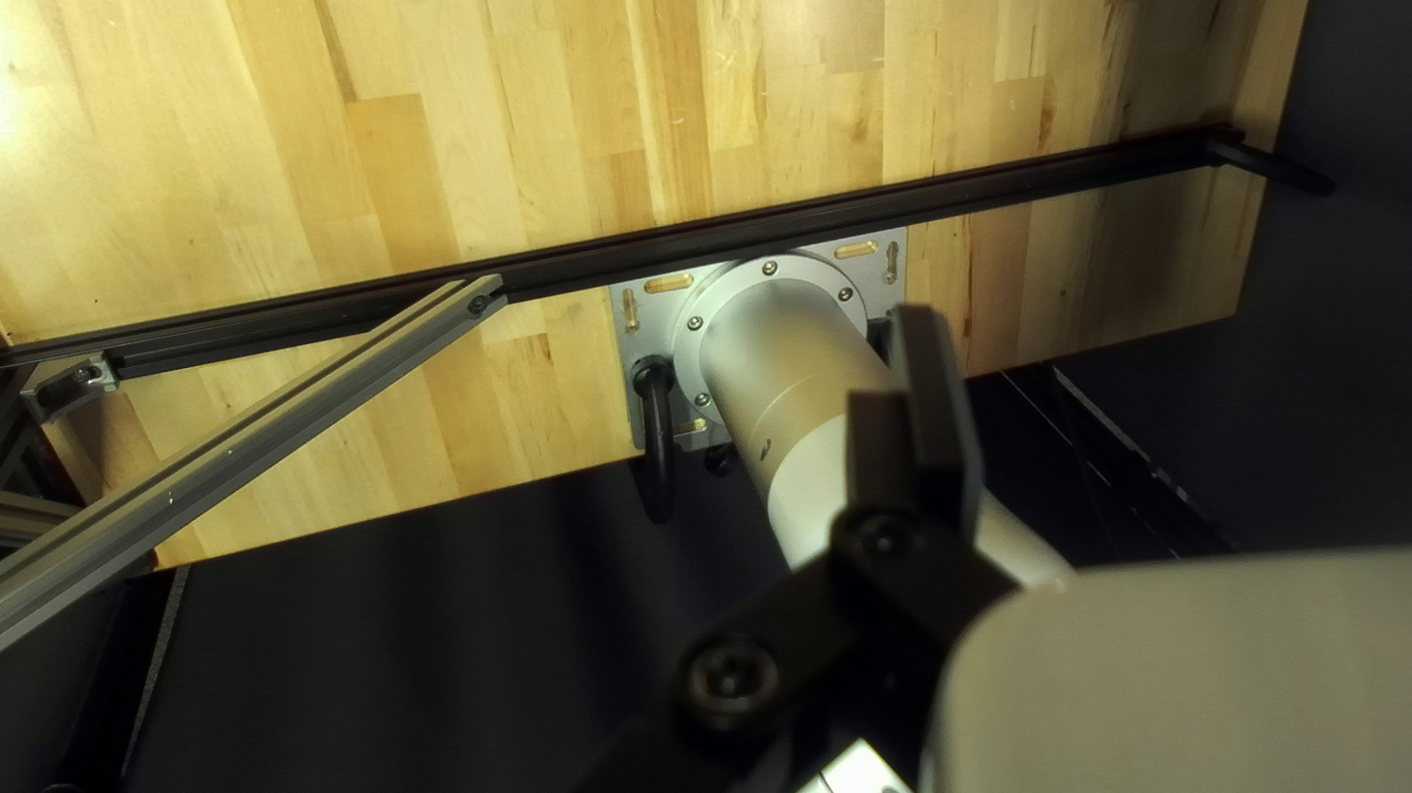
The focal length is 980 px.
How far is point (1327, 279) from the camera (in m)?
0.677
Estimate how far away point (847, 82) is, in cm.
55.2
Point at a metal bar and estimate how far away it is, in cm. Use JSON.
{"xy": [243, 330], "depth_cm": 49.8}
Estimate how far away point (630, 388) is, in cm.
60.6
